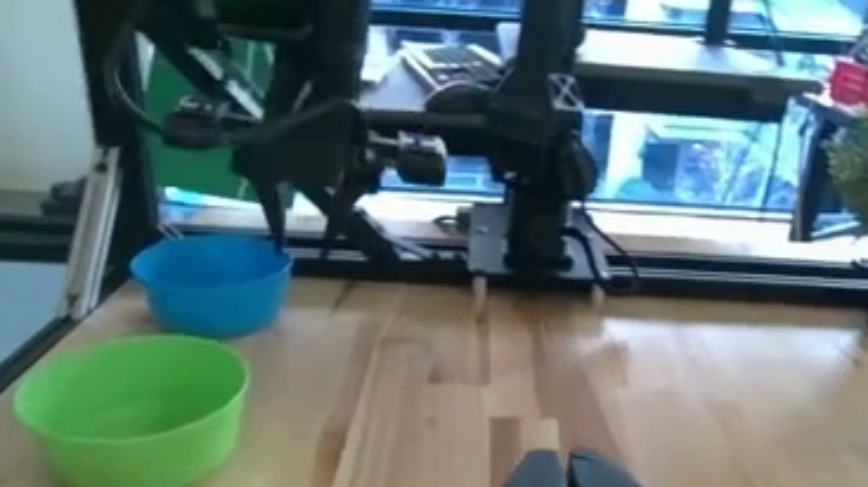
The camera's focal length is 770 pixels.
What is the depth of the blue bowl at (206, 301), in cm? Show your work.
Physical size ≈ 10.2 cm
Edges: (143, 286), (287, 286)
Size in the image = 287 − 143 = 144 px
Distance from the camera = focal length × physical size / size in the image = 770 × 10.2 / 144 = 54.5 cm
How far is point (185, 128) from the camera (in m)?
0.484
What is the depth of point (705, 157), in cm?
341.2
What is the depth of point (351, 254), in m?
0.702
